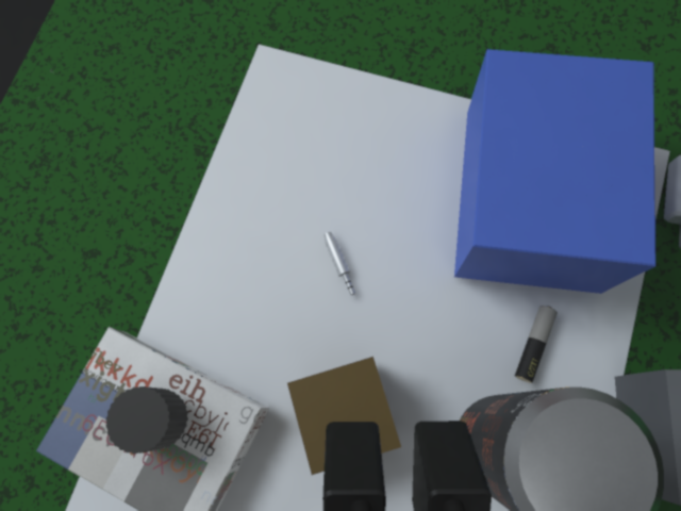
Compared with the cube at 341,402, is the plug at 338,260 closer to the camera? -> No.
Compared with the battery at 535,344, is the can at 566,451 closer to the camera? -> Yes.
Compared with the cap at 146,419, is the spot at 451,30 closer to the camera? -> No.
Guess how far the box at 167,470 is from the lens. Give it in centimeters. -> 30.3
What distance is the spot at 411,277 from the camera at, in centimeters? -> 34.7
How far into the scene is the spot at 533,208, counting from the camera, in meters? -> 0.282
